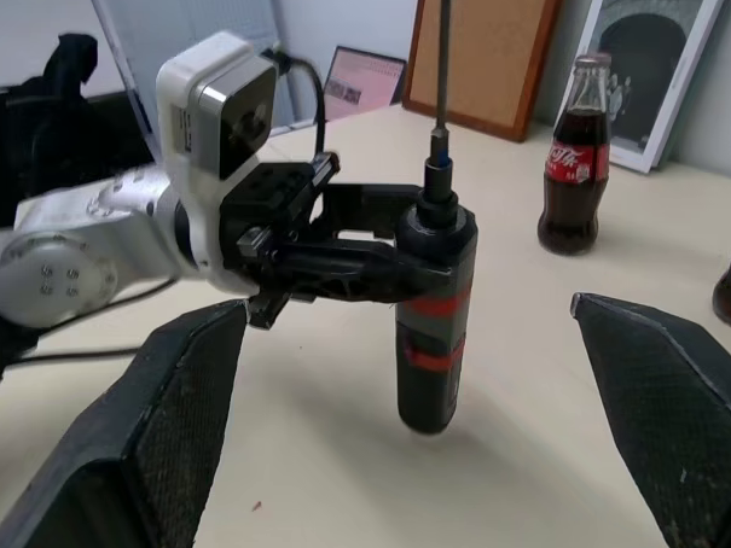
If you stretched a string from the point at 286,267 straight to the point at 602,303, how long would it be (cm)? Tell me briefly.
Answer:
~12.8 cm
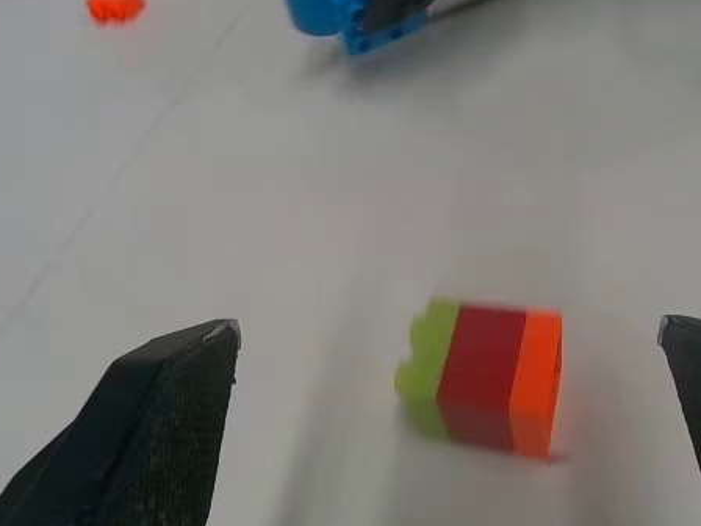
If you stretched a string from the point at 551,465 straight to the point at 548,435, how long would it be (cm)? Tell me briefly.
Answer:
~1.6 cm
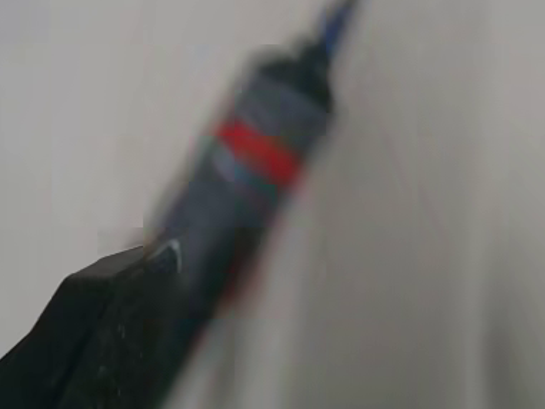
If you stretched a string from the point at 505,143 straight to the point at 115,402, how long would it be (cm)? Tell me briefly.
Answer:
~14.9 cm
